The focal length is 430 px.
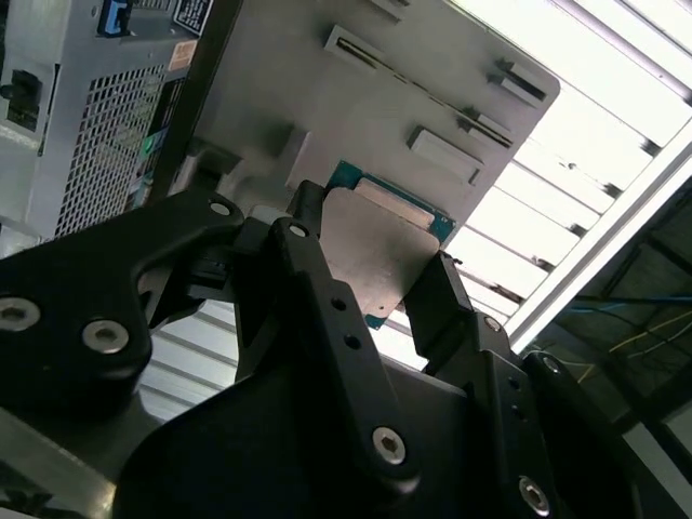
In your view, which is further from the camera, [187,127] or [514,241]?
[514,241]

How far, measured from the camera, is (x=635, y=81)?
0.301m

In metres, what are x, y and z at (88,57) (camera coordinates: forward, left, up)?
(0.158, 0.096, 0.075)

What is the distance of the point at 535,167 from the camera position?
330 millimetres

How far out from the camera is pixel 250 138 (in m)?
0.315

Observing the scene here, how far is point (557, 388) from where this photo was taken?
0.340 ft

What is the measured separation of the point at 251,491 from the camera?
5.6 cm

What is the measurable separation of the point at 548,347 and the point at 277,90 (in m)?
1.371

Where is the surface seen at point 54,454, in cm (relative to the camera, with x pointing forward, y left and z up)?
(5.3, 3.6, -2.5)

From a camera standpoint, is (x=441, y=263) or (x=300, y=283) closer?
(x=300, y=283)

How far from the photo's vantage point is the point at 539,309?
1.293 ft

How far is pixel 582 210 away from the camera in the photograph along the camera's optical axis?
0.348 metres

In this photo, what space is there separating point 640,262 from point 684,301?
211 mm

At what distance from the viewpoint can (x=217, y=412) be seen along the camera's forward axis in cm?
6.3

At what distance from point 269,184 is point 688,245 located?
1.372 meters

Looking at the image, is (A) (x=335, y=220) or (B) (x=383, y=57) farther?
(B) (x=383, y=57)

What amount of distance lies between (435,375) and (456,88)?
242 millimetres

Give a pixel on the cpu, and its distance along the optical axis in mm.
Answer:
[378, 243], 143 mm
